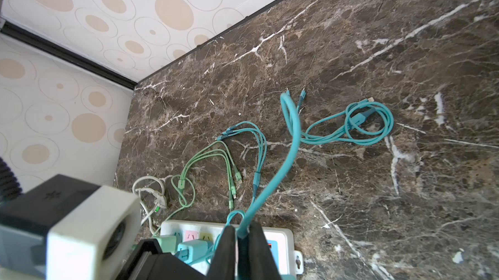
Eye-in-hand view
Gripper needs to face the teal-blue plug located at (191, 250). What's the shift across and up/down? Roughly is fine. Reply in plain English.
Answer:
Go 3 in left and 8 in down.
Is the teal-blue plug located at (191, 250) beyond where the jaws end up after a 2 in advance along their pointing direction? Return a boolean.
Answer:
True
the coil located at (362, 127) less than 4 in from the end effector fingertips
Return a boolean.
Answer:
False
